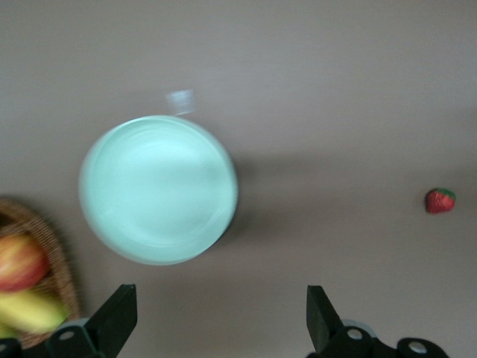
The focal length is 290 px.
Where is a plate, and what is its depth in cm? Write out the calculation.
Pixel: (156, 191)
Endpoints: (125, 122), (192, 257)
Size in pixels = sqrt((192 - 125)**2 + (257 - 122)**2) = 151 px
Physical size ~ 20.0 cm
Depth = focal length * physical size / size in pixels = 290 * 20.0 / 151 = 38.4 cm
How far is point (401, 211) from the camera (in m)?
0.413
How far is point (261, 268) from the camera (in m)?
0.430
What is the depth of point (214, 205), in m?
0.398
